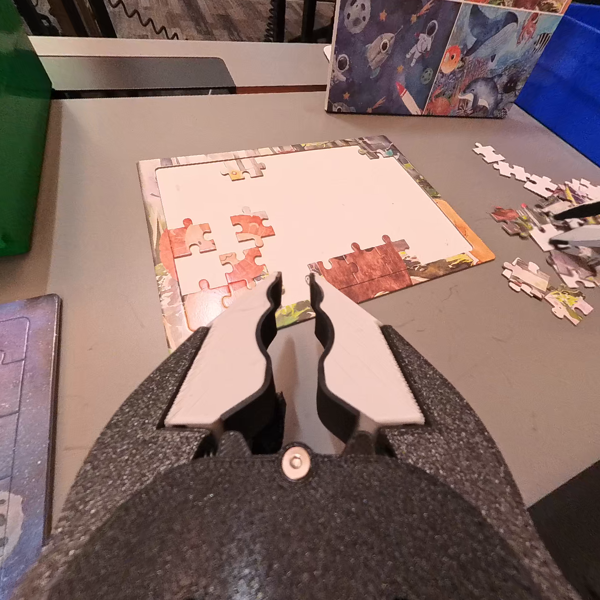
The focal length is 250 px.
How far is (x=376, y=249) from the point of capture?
23.5cm

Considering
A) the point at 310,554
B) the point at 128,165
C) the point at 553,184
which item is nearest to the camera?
the point at 310,554

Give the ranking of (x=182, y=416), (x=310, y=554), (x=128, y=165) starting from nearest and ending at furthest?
(x=310, y=554), (x=182, y=416), (x=128, y=165)

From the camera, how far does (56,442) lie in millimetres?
138

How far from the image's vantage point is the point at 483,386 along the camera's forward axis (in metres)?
0.182

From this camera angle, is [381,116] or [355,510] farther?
[381,116]

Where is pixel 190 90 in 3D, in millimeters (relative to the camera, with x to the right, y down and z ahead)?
(-149, -284, 341)

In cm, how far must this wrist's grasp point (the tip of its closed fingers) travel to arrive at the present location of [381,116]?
34.8

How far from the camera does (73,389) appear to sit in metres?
0.151

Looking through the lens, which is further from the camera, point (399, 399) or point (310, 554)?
point (399, 399)

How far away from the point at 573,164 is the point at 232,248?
0.492 metres

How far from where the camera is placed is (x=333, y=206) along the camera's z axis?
257mm

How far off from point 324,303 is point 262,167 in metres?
0.227

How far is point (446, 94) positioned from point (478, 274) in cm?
30.2

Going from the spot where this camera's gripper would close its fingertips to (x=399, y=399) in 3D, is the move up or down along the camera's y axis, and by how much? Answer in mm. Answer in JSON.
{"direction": "down", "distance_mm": 42}

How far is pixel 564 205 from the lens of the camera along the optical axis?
30.3 cm

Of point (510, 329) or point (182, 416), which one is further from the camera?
point (510, 329)

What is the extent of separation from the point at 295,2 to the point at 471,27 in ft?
12.259

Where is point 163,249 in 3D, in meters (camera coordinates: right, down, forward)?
(-0.112, -0.042, 0.207)

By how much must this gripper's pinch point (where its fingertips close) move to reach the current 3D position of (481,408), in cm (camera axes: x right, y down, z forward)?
(12.6, 9.0, 2.2)

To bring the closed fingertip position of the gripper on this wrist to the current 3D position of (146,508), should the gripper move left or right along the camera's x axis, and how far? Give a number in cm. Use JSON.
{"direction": "left", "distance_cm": 2.8}

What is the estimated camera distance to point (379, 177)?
0.290 m

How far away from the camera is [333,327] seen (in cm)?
9.4

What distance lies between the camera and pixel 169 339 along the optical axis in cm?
17.2

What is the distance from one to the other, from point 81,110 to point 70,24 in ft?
5.783

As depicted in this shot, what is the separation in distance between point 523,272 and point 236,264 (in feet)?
0.877

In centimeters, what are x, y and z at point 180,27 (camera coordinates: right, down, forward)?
(-99.1, -226.4, 209.3)
